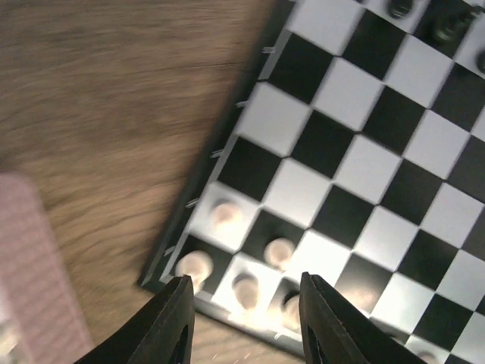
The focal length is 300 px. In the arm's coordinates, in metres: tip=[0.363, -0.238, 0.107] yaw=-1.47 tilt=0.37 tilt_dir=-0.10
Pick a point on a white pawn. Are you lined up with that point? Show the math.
White pawn: pixel (195, 265)
Spot straight below the gripper: (236, 233)
Gap right in the picture ~ -0.024 m
Gap up in the picture ~ -0.016 m
Picture right, in the arm's axes = (cos(yaw), sin(yaw)) = (cos(-1.47), sin(-1.47)) = (0.101, -0.995)
Picture up, in the arm's axes = (-sin(yaw), cos(yaw)) = (0.995, 0.101)
Move = gap right * picture right + gap up * picture up = -0.024 * (0.101, -0.995) + (-0.016) * (0.995, 0.101) = (-0.018, 0.022) m
Goal = tip + move = (0.363, -0.238) + (-0.018, 0.022) = (0.345, -0.216) m
Length of the move = sqrt((-0.018)**2 + 0.022**2) = 0.028 m
Lined up (within 0.02 m)? 0.028 >= 0.02, so no
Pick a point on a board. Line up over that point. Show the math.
Board: pixel (344, 149)
Spot straight below the gripper: (236, 233)
Gap right in the picture ~ 0.063 m
Gap up in the picture ~ 0.049 m
Picture right, in the arm's axes = (cos(yaw), sin(yaw)) = (cos(-1.47), sin(-1.47)) = (0.101, -0.995)
Picture up, in the arm's axes = (-sin(yaw), cos(yaw)) = (0.995, 0.101)
Move = gap right * picture right + gap up * picture up = 0.063 * (0.101, -0.995) + 0.049 * (0.995, 0.101) = (0.055, -0.058) m
Goal = tip + move = (0.363, -0.238) + (0.055, -0.058) = (0.418, -0.296) m
Length of the move = sqrt(0.055**2 + (-0.058)**2) = 0.080 m
Lined up already (within 0.02 m)? 0.080 >= 0.02, so no
